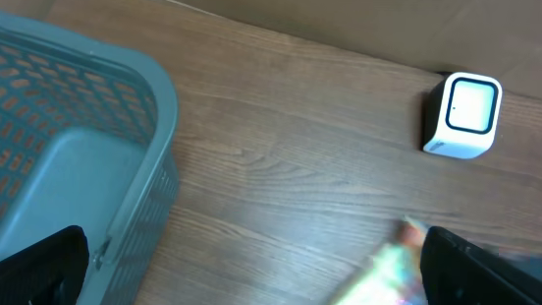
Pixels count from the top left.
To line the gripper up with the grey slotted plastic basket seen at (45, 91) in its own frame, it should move 0.274 m left and 0.068 m down.
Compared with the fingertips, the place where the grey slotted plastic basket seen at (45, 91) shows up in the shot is higher.
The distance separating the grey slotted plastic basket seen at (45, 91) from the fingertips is 0.438 m.
